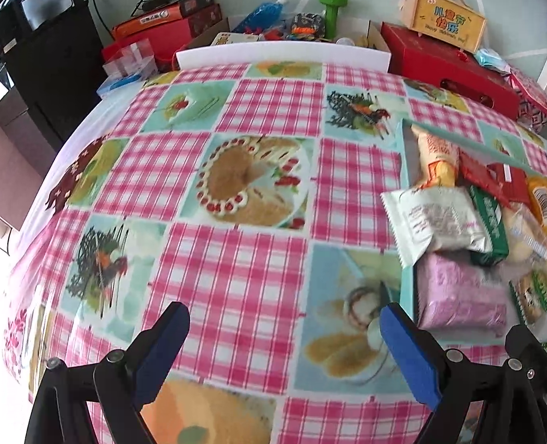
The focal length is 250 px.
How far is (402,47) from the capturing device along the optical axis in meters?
0.349

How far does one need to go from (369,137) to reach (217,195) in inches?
7.12

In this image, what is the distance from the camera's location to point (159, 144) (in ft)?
0.902

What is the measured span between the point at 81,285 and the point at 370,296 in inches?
10.83

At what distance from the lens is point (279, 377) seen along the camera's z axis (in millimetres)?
147

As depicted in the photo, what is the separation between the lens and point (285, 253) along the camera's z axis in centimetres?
19.5

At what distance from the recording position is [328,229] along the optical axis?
20.3cm

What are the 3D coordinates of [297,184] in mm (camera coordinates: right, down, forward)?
(22, -35, 227)

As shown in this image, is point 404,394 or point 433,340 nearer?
point 433,340

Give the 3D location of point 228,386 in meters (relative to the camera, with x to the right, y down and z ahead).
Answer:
(-0.034, 0.117, 0.145)

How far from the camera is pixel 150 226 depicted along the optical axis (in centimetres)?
21.8

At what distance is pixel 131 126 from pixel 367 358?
403 millimetres

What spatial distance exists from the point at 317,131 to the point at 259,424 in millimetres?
286

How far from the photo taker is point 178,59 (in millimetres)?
398

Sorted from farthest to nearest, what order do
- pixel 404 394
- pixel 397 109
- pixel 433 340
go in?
1. pixel 397 109
2. pixel 404 394
3. pixel 433 340

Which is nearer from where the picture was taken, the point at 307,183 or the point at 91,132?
the point at 307,183

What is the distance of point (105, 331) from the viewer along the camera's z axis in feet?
0.552

